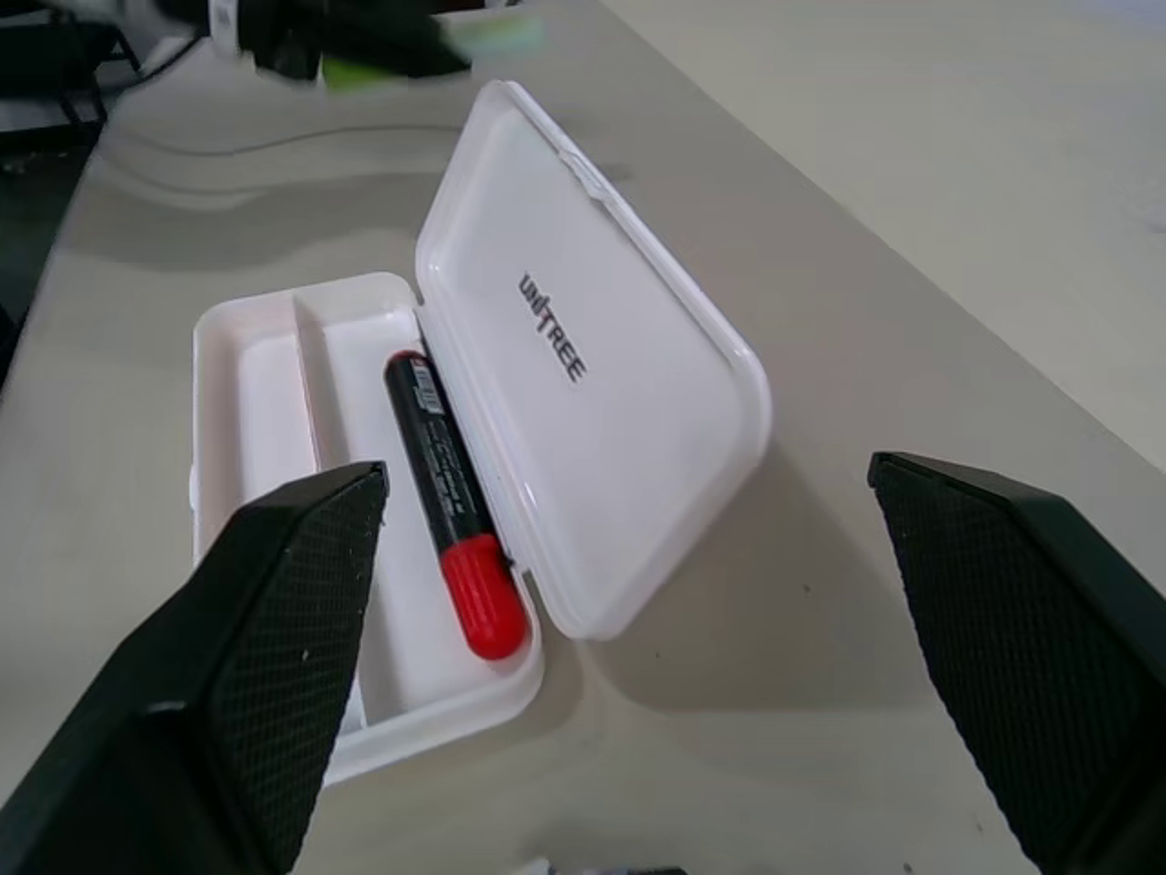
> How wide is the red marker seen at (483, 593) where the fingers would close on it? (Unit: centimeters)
Looks like 1.7 cm.
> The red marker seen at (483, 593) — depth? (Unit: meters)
The red marker seen at (483, 593) sits about 0.195 m away.
